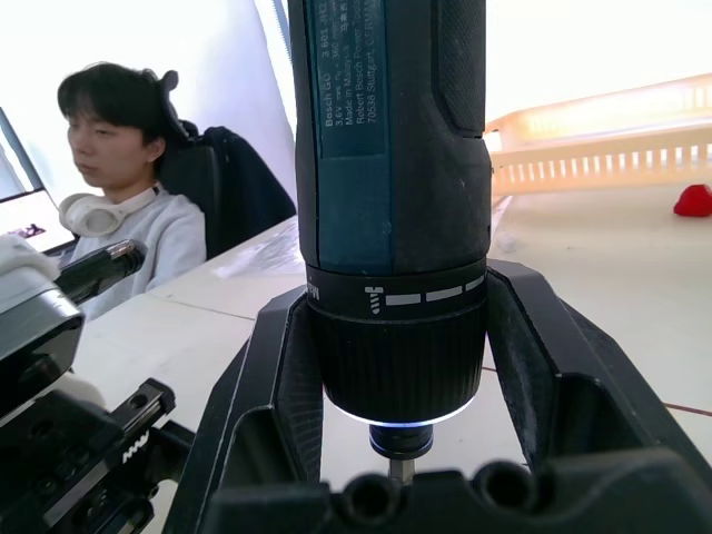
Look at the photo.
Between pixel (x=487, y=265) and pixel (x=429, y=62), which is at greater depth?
Farther: pixel (x=487, y=265)
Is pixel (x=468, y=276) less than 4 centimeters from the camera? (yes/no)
no
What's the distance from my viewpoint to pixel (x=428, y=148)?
That's 7.1 centimeters.
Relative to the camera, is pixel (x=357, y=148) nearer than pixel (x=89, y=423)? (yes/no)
yes
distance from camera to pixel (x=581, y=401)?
Close to 6.1 centimeters.
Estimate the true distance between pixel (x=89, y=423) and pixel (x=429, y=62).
Around 13.0 centimeters.
